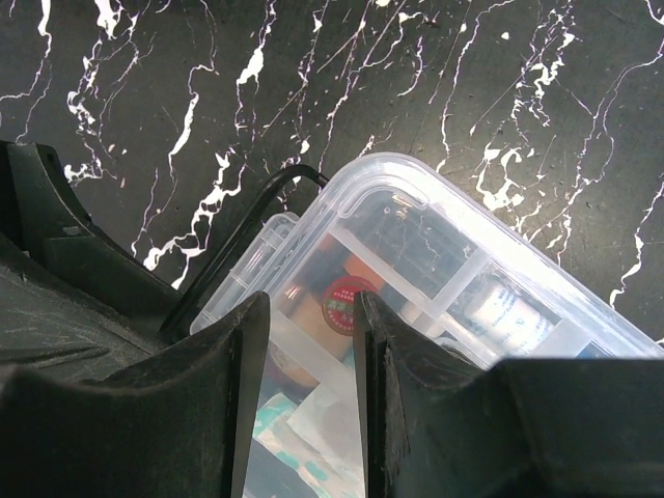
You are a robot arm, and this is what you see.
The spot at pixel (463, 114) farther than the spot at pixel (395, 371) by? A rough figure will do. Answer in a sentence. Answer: Compared with the spot at pixel (395, 371), the spot at pixel (463, 114) is farther from the lens by 188 millimetres.
